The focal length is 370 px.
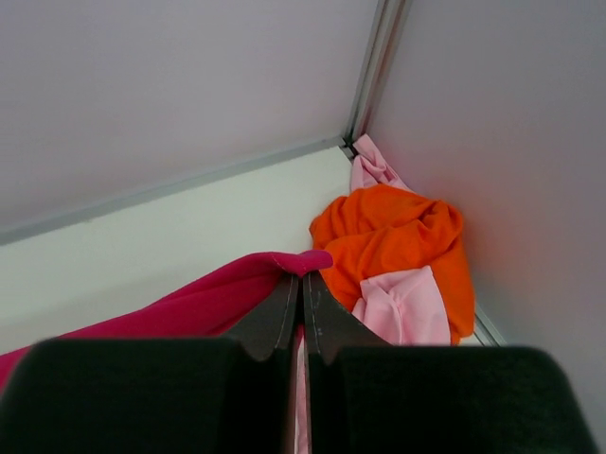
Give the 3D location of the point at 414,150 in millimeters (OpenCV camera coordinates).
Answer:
(166, -122, 555)

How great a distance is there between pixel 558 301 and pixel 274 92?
0.447m

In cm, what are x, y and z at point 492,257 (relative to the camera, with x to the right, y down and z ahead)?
(24.8, 3.4, 48.3)

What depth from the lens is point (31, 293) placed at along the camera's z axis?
44.0 centimetres

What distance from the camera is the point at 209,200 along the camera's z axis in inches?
21.42

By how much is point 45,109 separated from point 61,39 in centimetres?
8.1

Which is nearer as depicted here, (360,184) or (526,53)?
(526,53)

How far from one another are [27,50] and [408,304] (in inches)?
17.37

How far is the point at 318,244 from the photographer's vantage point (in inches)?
19.52

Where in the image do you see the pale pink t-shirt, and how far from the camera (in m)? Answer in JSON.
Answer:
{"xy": [402, 307], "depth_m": 0.382}

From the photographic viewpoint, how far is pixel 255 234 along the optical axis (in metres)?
0.521

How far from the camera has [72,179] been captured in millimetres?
475

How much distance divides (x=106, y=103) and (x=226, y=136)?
170mm

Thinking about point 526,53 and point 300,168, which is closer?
point 526,53

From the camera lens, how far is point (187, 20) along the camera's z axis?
388 millimetres

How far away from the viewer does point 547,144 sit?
372mm

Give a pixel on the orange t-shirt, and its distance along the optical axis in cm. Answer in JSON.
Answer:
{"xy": [398, 227], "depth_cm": 47.0}

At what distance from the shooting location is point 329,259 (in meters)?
0.142

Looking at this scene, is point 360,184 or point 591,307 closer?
point 591,307
